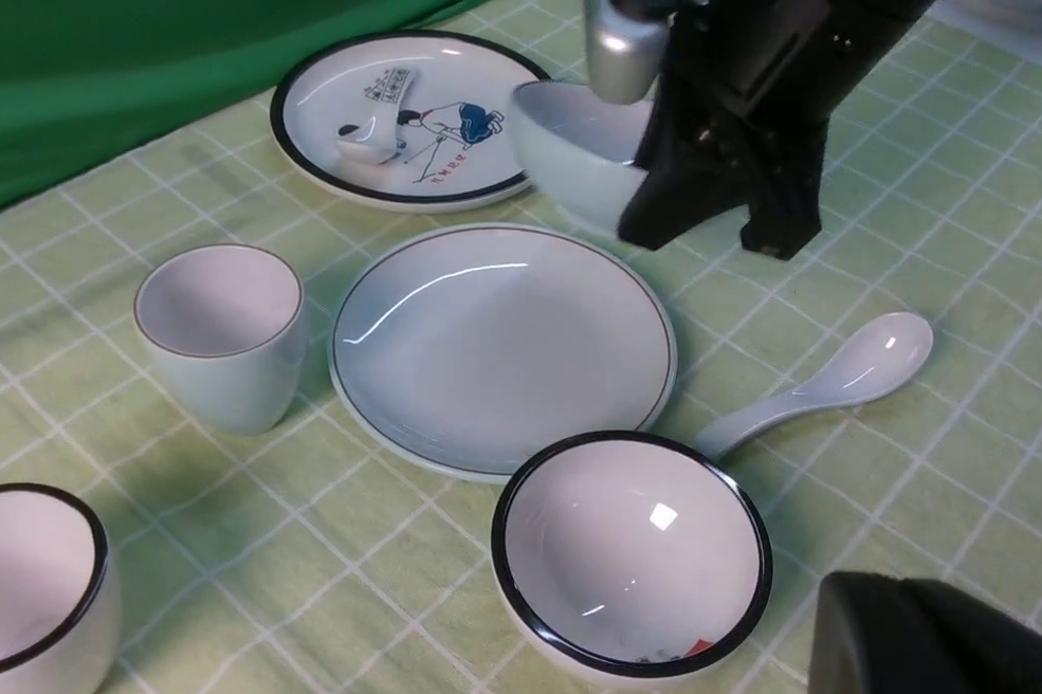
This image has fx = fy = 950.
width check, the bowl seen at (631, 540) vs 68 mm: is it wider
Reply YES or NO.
YES.

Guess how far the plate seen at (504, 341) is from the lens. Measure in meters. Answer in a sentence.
The depth of the plate seen at (504, 341) is 0.513 m.

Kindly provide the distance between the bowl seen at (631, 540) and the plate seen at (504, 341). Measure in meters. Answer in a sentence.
The vector from the bowl seen at (631, 540) to the plate seen at (504, 341) has a length of 0.145 m.

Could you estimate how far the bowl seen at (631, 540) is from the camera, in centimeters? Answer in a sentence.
The estimated depth of the bowl seen at (631, 540) from the camera is 41.8 cm.

